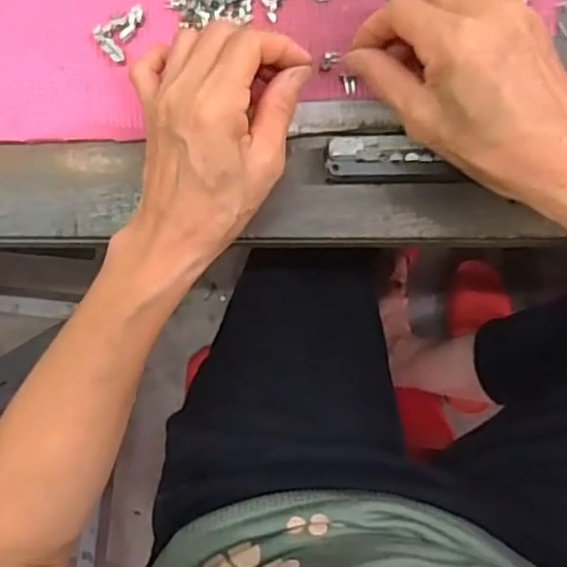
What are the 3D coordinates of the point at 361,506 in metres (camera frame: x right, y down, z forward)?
(0.047, 0.143, 0.452)

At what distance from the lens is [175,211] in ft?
1.022

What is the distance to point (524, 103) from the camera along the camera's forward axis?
0.941 ft

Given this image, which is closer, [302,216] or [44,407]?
[44,407]

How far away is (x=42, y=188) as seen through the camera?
373 millimetres

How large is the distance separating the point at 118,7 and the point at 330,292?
33.5cm

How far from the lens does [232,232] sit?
12.65 inches

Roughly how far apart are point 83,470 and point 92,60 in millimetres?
234

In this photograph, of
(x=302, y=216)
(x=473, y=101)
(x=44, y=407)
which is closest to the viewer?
(x=473, y=101)

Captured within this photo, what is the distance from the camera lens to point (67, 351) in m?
0.335

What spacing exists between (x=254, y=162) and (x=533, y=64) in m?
0.130

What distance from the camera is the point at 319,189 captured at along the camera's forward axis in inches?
14.94

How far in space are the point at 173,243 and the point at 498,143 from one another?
155 millimetres

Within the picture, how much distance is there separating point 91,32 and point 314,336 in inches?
13.43

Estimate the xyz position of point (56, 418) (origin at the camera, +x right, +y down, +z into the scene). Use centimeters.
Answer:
(-11.9, 6.9, 33.0)

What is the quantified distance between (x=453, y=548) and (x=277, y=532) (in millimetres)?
109

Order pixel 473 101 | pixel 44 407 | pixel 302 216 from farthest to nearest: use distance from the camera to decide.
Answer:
pixel 302 216 → pixel 44 407 → pixel 473 101

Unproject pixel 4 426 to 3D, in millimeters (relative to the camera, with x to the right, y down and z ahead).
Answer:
(-151, 76, 337)

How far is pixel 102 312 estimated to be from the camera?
32.9cm

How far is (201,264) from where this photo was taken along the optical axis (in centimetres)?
32.3

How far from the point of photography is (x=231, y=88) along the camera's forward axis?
0.300 meters

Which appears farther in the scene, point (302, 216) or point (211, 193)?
point (302, 216)
